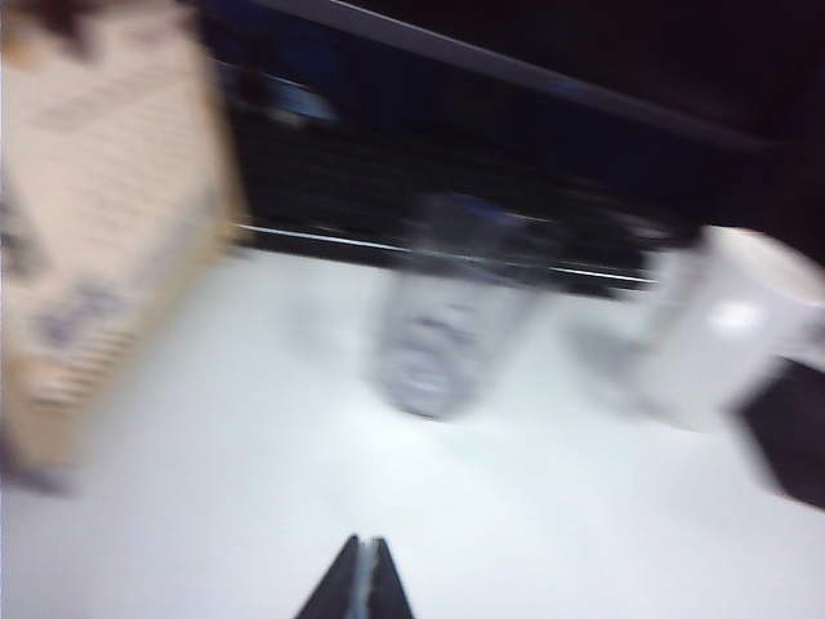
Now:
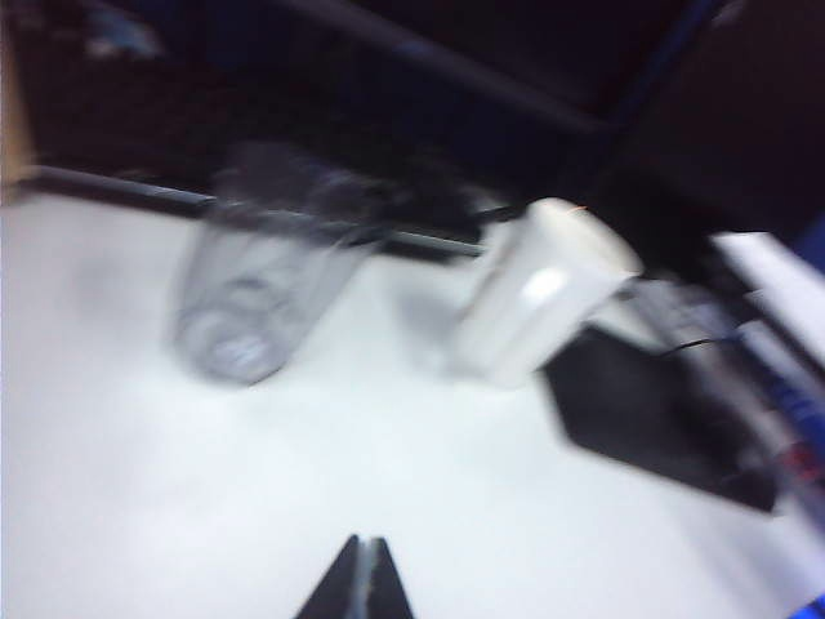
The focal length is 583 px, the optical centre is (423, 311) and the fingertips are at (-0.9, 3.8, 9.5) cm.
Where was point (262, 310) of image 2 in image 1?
[449, 347]
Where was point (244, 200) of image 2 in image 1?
[434, 249]
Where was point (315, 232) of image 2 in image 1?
[491, 275]
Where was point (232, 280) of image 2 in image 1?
[422, 320]
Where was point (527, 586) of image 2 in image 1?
out of view
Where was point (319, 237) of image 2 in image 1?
[494, 279]
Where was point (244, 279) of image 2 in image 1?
[432, 319]
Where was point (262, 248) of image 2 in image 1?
[447, 291]
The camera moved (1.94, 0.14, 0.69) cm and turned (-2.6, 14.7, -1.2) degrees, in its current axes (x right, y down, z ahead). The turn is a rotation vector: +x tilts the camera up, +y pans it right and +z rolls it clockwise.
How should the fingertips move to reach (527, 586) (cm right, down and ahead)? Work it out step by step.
In image 1: out of view, so can't triangulate
Estimated depth ~ 31.0 cm
Right of the camera = (x - centre x) * depth / focal length = (527 - 423) * 31.0 / 583 = 5.5 cm
Down from the camera = (y - centre y) * depth / focal length = (586 - 311) * 31.0 / 583 = 14.6 cm
Offset = (right, down, depth) - fingertips = (5.5, 14.6, 31.0) - (-0.9, 3.8, 9.5) = (6.4, 10.8, 21.5) cm
Between the fingers? no
